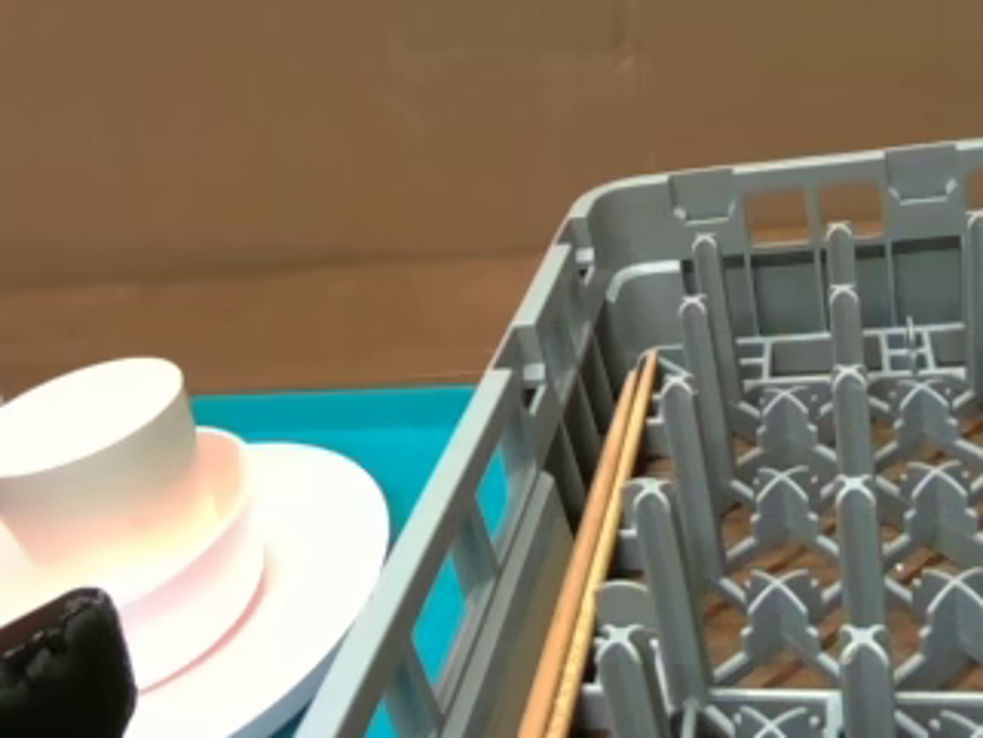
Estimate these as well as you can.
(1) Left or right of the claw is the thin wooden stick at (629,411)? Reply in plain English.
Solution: With the gripper as reference, the thin wooden stick at (629,411) sits to the right.
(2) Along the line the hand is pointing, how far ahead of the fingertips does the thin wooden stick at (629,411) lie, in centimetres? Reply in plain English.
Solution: Along where the gripper points, the separation between its tips and the thin wooden stick at (629,411) is 29.6 cm.
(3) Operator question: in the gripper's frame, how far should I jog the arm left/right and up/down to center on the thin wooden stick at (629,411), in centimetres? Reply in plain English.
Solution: To center the thin wooden stick at (629,411) on the tool axis, the gripper moves 1.1 cm right and 15.9 cm down.
